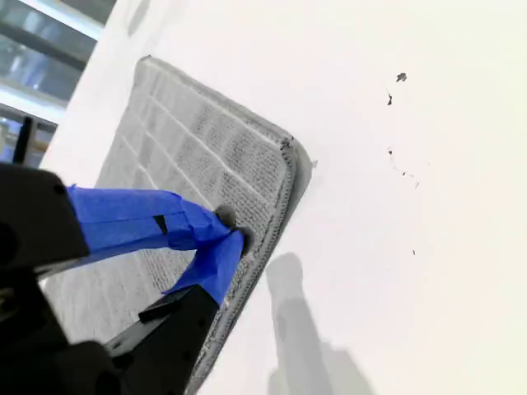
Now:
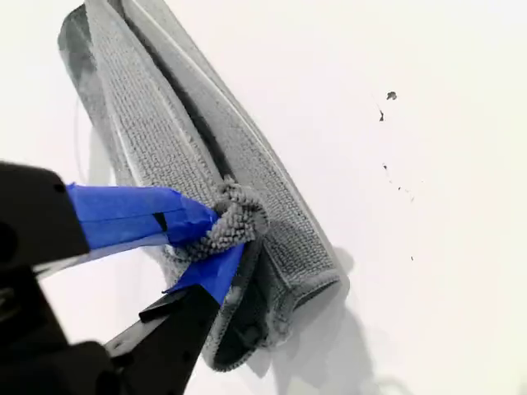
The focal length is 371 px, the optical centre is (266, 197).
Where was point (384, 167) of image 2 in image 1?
[390, 152]
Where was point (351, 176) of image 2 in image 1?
[353, 166]
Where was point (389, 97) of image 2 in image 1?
[399, 79]
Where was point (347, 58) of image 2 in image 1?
[358, 46]
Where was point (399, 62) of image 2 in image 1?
[410, 41]
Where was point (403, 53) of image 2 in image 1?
[415, 31]
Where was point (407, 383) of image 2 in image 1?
out of view
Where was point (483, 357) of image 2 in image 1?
out of view
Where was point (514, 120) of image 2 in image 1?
out of view
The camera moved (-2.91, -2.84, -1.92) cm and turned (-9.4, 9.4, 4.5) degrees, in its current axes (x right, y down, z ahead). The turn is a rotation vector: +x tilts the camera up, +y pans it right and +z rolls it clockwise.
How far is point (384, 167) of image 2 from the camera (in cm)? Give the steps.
Same point in image 1: (390, 152)
Lens distortion: small
Without the rotation = (390, 152) rotated by (9.4, -9.4, -4.5) degrees = (322, 84)
Parallax in y = 84 - 167 = -83 px
Pixels from centre = 84 - 197 = -113 px
Depth = (focal length * move down - pixels from centre * move ahead) / parallax = (371 * (-2.84) - (-113) * (-1.92)) / (-83) = (-1053.64 - 216.96) / (-83) = -1270.6 / (-83) = 15.3 cm
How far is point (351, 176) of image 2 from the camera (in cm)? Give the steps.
Same point in image 1: (353, 166)
Lens distortion: small
Without the rotation = (353, 166) rotated by (9.4, -9.4, -4.5) degrees = (287, 100)
Parallax in y = 100 - 176 = -76 px
Pixels from centre = 100 - 197 = -97 px
Depth = (focal length * move down - pixels from centre * move ahead) / parallax = (371 * (-2.84) - (-97) * (-1.92)) / (-76) = (-1053.64 - 186.24) / (-76) = -1239.88 / (-76) = 16.3 cm
